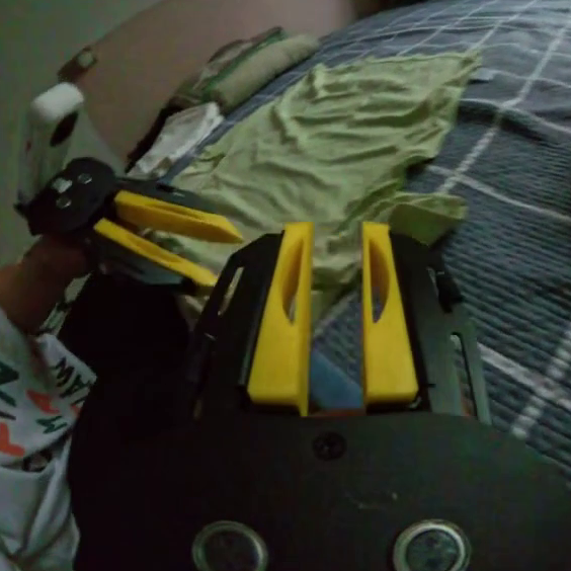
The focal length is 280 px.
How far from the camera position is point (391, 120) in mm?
473

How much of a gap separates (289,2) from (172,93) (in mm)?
977

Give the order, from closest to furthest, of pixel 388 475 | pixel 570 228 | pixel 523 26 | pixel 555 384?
pixel 388 475 → pixel 555 384 → pixel 570 228 → pixel 523 26

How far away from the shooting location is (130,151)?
4.669ft

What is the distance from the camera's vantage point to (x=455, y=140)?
371 millimetres

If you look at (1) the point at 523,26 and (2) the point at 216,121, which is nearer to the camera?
(1) the point at 523,26

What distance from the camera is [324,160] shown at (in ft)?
1.668

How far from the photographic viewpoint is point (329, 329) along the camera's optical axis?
326 millimetres

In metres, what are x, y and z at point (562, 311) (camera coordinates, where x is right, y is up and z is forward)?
(0.263, -0.041, 0.192)

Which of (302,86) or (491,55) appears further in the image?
(302,86)

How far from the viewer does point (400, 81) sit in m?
0.548

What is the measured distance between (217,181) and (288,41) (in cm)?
101.3

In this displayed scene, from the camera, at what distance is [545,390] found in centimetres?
17.6

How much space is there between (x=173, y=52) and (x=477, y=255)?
1787 millimetres

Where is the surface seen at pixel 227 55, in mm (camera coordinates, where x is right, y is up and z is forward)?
(-360, 1122, 1135)

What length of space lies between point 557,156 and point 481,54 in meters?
0.493

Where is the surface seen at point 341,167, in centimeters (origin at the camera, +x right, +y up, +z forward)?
(9.7, 21.0, 47.2)

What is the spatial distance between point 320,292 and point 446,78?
594mm

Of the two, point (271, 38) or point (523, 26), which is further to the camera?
point (271, 38)

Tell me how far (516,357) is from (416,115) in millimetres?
467

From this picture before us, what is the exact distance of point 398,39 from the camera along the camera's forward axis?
0.765m

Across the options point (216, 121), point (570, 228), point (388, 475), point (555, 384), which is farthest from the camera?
point (216, 121)

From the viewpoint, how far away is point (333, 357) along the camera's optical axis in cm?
30.7
